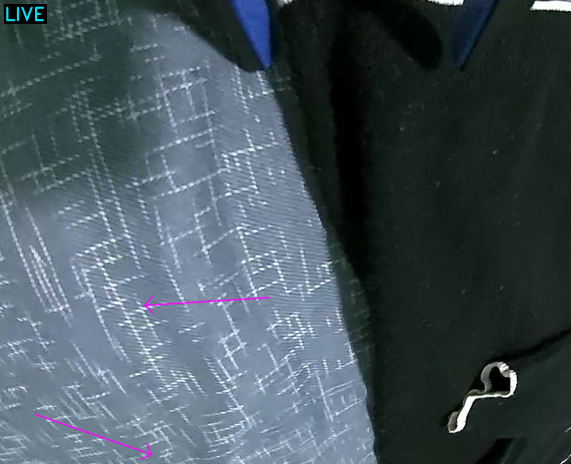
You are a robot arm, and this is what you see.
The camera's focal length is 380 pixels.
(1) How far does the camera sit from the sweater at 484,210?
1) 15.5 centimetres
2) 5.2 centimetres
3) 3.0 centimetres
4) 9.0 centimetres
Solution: 1) 15.5 centimetres
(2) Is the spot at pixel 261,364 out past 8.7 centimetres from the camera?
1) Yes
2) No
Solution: 1) Yes
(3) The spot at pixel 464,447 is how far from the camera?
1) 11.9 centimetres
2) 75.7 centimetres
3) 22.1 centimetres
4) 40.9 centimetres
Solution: 3) 22.1 centimetres
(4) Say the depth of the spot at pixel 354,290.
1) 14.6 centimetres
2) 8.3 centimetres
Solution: 1) 14.6 centimetres
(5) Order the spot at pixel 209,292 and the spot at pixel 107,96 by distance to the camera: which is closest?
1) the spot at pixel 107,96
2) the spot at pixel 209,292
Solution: 1) the spot at pixel 107,96
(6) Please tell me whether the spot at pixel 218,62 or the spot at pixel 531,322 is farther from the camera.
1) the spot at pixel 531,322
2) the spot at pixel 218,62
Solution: 1) the spot at pixel 531,322
